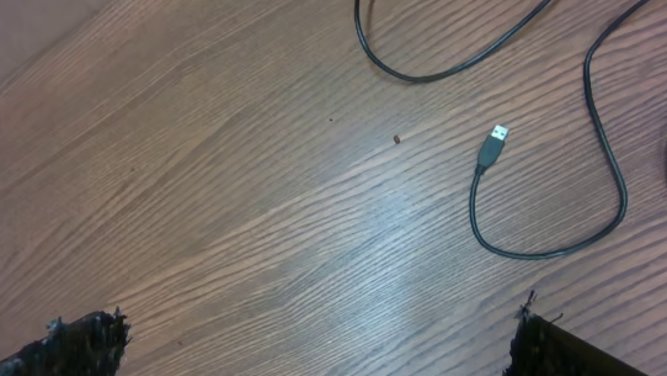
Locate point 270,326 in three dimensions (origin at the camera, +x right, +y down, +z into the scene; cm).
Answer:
(-6.2, 13.5, 38.9)

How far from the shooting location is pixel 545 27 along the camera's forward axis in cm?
37.8

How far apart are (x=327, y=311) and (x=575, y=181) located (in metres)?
0.25

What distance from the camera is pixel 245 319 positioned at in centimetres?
39.7

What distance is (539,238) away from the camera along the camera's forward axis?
1.131 feet

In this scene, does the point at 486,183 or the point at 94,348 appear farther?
the point at 486,183

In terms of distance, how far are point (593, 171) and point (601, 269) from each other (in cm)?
8.1

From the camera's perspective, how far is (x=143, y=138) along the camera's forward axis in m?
0.47

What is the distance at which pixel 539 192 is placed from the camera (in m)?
0.35

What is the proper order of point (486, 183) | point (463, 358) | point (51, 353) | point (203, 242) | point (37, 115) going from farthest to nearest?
1. point (37, 115)
2. point (203, 242)
3. point (486, 183)
4. point (463, 358)
5. point (51, 353)

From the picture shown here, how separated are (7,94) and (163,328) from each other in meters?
0.42

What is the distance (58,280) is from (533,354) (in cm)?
53.7

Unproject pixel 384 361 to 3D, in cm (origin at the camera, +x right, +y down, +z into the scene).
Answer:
(4.5, 15.5, 35.7)

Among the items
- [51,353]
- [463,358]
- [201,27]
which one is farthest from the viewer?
[201,27]

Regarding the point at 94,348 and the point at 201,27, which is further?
the point at 201,27

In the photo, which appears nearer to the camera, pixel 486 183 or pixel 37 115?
pixel 486 183

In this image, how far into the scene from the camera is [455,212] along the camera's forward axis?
366mm

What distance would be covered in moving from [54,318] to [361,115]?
0.43 meters

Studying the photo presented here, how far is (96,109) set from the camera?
1.648 ft

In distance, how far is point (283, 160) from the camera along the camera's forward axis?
1.378 ft

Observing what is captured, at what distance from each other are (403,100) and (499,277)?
7.38 inches

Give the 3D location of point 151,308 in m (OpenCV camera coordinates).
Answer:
(-0.198, 0.131, 0.427)

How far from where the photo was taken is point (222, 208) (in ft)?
1.40
